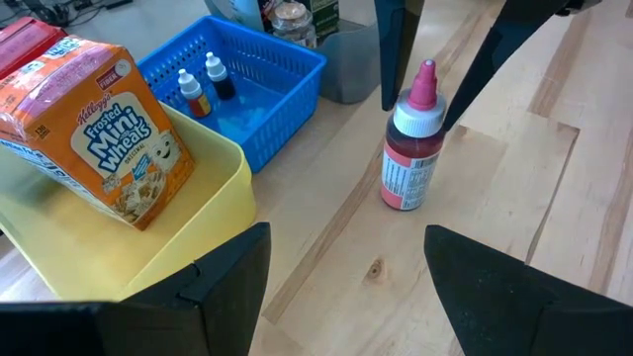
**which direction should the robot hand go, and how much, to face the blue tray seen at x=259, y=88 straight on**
2.9 inches to the left; 1.3 inches up.

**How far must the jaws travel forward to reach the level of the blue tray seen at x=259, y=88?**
9.9 inches.

